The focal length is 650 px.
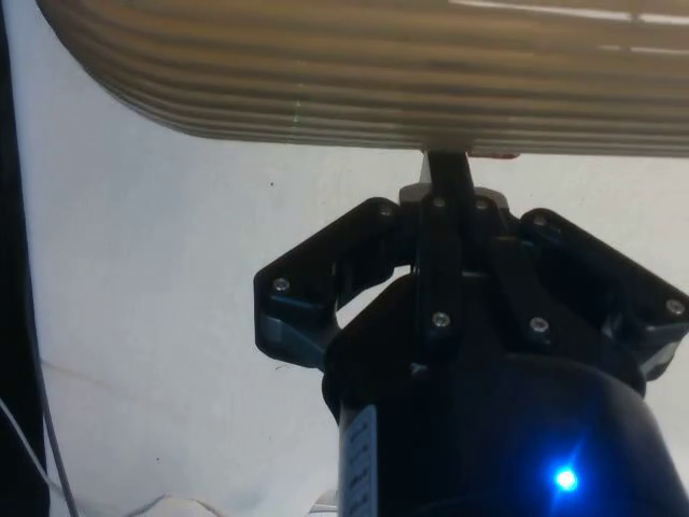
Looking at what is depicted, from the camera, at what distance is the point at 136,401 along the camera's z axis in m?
0.680

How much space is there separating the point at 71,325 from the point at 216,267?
155 mm

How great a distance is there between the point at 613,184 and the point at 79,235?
1.401 feet

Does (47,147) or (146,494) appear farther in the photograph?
(146,494)

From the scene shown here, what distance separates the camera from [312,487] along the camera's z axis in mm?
802

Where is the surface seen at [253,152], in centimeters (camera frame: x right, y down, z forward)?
(-6.9, -8.7, 48.6)

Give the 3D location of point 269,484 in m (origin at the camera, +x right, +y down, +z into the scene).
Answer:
(-0.093, 0.259, 0.795)

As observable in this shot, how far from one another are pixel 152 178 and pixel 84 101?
0.072 metres

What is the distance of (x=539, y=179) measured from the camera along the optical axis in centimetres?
51.1

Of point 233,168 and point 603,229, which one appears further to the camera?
point 603,229

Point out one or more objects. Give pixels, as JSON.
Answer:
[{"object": "ribbed box wall", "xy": [355, 87]}]

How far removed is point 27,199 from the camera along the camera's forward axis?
509mm

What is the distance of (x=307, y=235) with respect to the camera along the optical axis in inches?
21.27

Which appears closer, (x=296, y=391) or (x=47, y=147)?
(x=47, y=147)

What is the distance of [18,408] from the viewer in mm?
683

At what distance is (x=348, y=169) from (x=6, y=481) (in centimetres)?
58.4

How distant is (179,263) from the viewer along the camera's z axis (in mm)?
556

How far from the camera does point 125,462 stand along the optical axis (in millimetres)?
755
